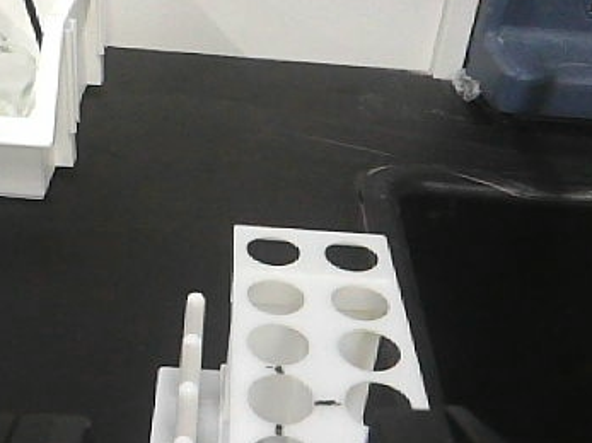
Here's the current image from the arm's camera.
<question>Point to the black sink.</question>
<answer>(572, 307)</answer>
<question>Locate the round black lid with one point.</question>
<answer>not in this picture</answer>
